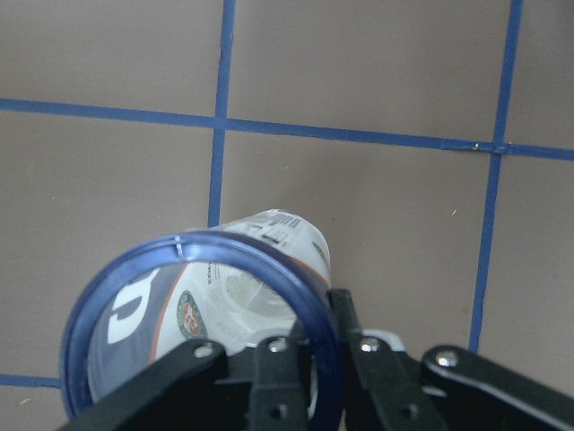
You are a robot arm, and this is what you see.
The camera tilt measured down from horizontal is 86 degrees.
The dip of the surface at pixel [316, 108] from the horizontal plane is 0 degrees.
